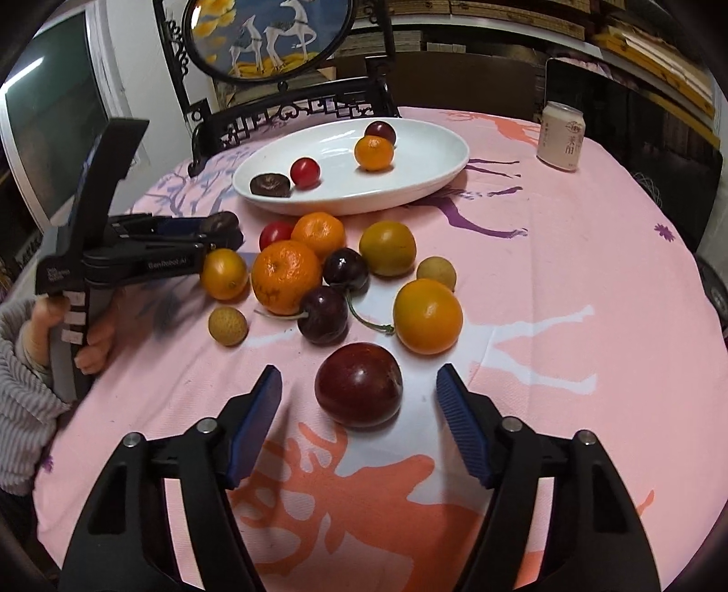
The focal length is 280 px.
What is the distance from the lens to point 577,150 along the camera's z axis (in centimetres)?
25.0

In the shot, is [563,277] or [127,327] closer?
[563,277]

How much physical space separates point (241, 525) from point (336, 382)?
90mm

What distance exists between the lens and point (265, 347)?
0.161 meters

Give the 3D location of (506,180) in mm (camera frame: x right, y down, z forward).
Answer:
(159, -128, 255)

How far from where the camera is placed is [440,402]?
0.118m

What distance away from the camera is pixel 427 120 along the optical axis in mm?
425

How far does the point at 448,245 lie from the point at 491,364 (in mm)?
99

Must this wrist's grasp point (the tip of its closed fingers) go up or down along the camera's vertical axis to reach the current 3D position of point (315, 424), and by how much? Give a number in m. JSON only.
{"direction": "down", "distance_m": 0.026}

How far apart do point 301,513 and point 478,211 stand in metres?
0.250

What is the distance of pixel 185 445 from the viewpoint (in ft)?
0.202

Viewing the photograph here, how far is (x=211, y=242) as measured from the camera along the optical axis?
0.620 feet

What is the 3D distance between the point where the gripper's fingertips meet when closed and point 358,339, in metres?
0.031

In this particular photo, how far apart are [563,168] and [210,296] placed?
43.5 cm

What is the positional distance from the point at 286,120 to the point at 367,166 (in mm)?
297

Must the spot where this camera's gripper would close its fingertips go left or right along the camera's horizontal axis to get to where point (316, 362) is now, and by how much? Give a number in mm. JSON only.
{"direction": "left", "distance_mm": 25}

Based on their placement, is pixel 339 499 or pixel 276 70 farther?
pixel 276 70

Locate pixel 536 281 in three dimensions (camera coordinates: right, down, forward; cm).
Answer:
(12.2, -1.1, 16.5)

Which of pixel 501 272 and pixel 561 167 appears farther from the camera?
pixel 561 167

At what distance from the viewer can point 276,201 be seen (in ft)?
0.655

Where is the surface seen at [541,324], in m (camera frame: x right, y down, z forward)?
(0.110, 0.016, 0.144)

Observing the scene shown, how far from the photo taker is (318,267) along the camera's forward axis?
165mm

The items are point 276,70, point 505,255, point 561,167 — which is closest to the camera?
point 505,255

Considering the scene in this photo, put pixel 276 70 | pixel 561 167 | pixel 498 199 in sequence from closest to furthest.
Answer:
pixel 498 199
pixel 561 167
pixel 276 70

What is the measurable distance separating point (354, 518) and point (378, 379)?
0.065m

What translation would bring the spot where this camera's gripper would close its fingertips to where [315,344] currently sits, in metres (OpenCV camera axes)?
(-0.027, -0.010, 0.030)

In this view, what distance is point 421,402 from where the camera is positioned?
0.128m
